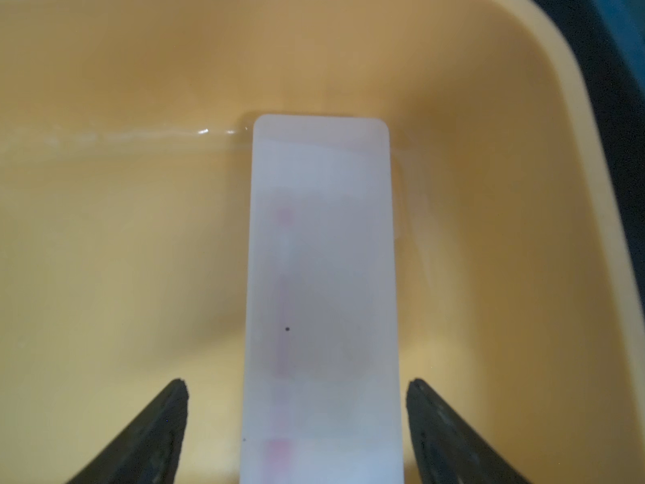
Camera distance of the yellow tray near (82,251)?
13.1 cm
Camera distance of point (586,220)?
9.5 cm
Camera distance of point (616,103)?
10.4 cm
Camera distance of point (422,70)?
12.0 cm
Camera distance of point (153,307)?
13.1 cm
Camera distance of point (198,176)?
14.0 cm
